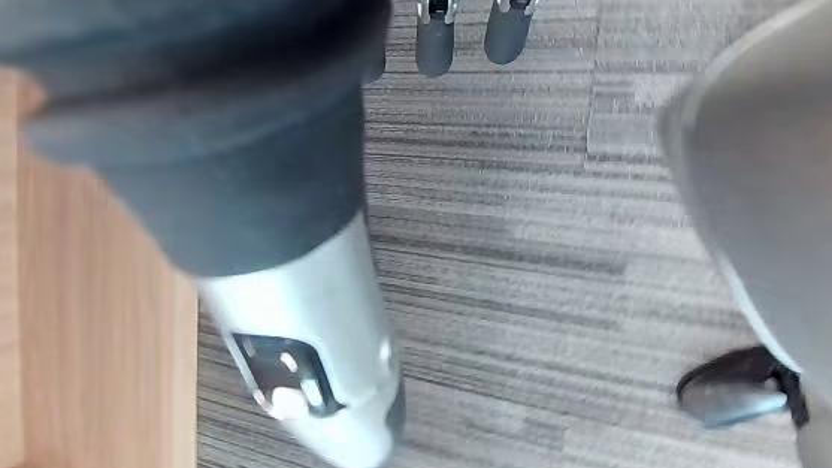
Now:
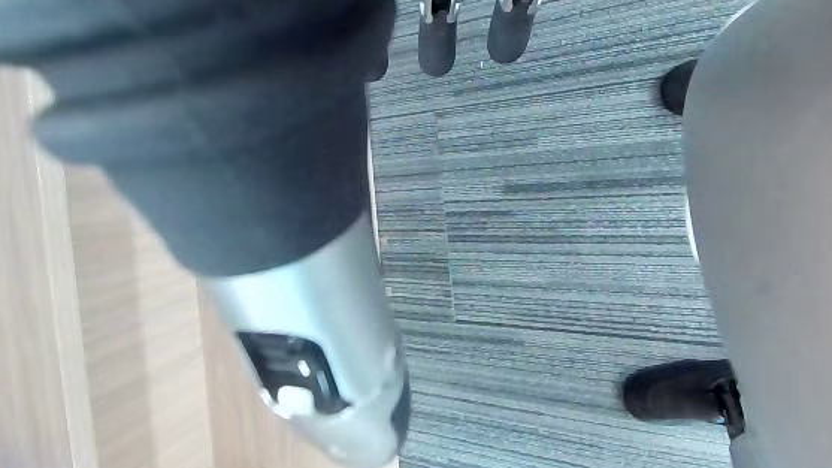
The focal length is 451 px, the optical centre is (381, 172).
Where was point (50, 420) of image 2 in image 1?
out of view
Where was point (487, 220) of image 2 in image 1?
hidden
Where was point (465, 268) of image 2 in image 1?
hidden
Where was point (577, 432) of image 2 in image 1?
hidden
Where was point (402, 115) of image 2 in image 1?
hidden
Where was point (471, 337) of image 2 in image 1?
hidden
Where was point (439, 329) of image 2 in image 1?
hidden
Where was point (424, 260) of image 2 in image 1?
hidden
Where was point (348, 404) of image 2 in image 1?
on the gripper
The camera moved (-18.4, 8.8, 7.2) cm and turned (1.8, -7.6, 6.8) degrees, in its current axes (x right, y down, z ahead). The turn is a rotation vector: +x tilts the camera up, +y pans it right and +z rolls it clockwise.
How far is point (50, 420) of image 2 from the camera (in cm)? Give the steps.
Match in image 1: out of view, so can't triangulate
Depth by eye ≈ 34.2 cm
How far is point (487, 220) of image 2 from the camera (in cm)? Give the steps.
Match in image 1: hidden, so can't triangulate
Depth by eye ≈ 64.6 cm
